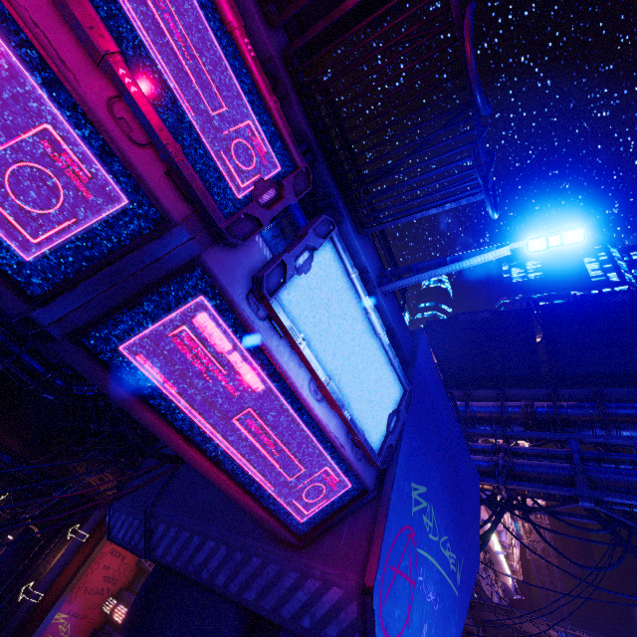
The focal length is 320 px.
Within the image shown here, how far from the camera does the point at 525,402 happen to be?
14477 millimetres

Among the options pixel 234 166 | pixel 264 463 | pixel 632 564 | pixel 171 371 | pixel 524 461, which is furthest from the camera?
pixel 632 564

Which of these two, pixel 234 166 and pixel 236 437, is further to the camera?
pixel 236 437

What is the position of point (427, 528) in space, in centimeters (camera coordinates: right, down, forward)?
(221, 424, 645)

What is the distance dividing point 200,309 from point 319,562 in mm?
4431

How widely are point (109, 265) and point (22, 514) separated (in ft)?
148

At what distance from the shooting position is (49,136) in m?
2.49

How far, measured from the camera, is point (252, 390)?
3.94 meters

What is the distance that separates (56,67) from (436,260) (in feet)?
18.5

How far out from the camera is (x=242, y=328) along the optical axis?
11.8 ft

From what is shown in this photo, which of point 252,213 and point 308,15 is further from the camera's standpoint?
point 308,15

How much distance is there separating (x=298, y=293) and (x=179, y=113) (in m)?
2.05

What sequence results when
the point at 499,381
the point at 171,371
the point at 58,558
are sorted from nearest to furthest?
1. the point at 171,371
2. the point at 499,381
3. the point at 58,558

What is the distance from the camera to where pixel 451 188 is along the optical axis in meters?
4.83

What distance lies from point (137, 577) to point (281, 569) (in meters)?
29.9

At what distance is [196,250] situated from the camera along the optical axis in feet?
10.1

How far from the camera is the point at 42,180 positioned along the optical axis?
2566mm

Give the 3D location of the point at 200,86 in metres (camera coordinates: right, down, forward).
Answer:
(-1.08, -2.13, 2.92)

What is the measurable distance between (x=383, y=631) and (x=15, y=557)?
3874cm

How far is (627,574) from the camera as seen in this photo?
214ft

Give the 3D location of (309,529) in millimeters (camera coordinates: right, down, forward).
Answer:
(-156, 3478, 5262)

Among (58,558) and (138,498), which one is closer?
(138,498)

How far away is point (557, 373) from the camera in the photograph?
45.9 feet
